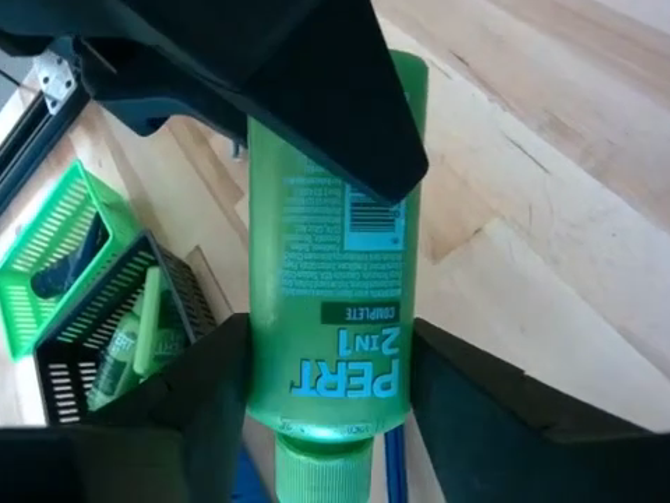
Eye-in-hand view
(1) Measured only along the gripper's pointing direction, how far away from the fingertips is the green basket @ x=20, y=315?
Solution: 27.6 cm
(2) I need to know which of the black basket @ x=76, y=340 and the Pert bottle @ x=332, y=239 is closer to the gripper fingertips.
Solution: the Pert bottle
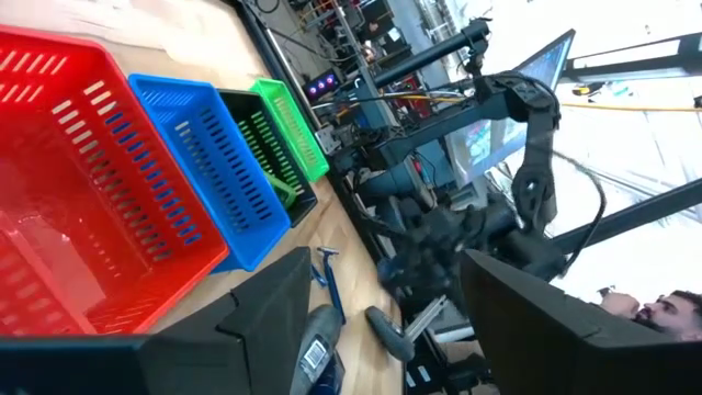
(3) Measured only along the gripper's pointing direction, how far away from the fingertips is the red basket @ x=113, y=243?
Solution: 12.2 cm
(4) I need to know which of the black basket @ x=245, y=103 and the blue basket @ x=183, y=105 is closer to the gripper fingertips.
Solution: the blue basket
